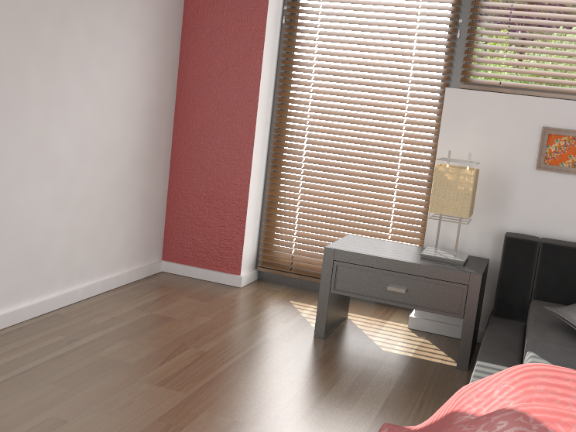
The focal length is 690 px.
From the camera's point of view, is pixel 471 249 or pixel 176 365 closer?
pixel 176 365

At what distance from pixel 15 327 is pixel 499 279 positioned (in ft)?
6.87

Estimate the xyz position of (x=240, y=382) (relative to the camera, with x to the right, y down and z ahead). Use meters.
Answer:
(-0.17, 0.62, 2.56)

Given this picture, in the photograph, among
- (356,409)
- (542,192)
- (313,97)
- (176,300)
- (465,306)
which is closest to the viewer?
(356,409)

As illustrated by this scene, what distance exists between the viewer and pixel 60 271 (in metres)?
3.18

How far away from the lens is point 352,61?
3670mm

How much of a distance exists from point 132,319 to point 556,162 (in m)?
2.06

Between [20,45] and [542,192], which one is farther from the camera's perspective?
[542,192]

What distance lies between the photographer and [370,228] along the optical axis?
3.73m

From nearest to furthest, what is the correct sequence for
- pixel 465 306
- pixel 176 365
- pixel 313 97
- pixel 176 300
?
1. pixel 176 365
2. pixel 465 306
3. pixel 176 300
4. pixel 313 97

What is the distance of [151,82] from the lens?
3.61 m

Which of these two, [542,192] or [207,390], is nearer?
[207,390]

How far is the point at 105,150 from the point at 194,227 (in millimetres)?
770

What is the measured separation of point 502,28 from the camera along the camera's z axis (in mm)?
3364

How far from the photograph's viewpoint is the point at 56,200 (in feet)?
10.1

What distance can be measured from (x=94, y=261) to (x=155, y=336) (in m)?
0.66

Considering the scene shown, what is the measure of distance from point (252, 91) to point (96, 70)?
86 centimetres

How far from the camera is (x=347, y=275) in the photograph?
3.06 metres

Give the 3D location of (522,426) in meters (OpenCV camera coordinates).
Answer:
(0.56, 0.50, 1.61)

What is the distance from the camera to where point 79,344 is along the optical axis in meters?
2.78

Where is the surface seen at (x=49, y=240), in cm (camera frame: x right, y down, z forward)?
(-104, 11, 307)

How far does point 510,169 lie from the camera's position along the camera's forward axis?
3175 mm

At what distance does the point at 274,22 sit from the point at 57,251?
1651 mm
